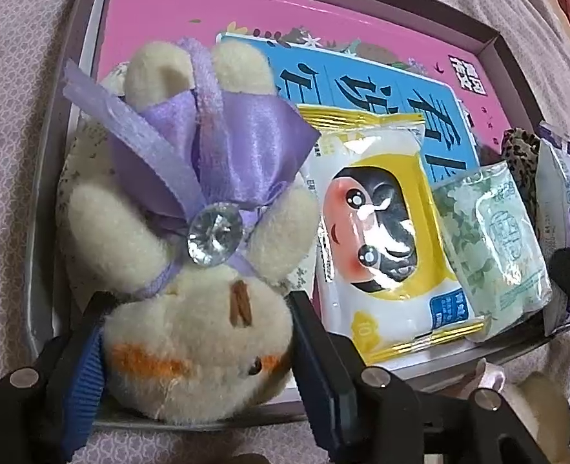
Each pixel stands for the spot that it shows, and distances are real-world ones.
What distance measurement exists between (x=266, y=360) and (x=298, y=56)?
162 millimetres

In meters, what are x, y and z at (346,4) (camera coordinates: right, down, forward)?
(0.047, -0.145, 0.227)

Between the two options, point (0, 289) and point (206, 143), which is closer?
point (206, 143)

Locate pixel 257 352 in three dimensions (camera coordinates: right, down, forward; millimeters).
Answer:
(-6, 28, 89)

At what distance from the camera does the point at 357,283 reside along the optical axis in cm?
15.2

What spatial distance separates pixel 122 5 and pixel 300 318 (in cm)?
17.0

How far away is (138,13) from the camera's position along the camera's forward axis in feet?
0.54

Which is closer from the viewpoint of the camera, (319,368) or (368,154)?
(319,368)

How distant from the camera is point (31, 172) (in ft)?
0.41

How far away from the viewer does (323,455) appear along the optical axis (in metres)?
0.14

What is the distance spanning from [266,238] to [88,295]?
51 mm

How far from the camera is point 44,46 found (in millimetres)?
140

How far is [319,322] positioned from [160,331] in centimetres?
4.0

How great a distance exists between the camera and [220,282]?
0.09m

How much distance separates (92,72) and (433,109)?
0.642ft

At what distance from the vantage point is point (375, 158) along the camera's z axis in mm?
169

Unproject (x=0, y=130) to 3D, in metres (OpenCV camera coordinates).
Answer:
(-0.111, -0.039, 0.123)

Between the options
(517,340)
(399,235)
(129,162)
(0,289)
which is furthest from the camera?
(517,340)

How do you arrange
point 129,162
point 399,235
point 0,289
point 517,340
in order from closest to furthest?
point 129,162 → point 0,289 → point 399,235 → point 517,340

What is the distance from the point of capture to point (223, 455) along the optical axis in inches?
4.81

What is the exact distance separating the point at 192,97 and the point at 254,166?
2.1 centimetres

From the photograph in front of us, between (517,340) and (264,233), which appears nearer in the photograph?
(264,233)

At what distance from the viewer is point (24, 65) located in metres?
0.13
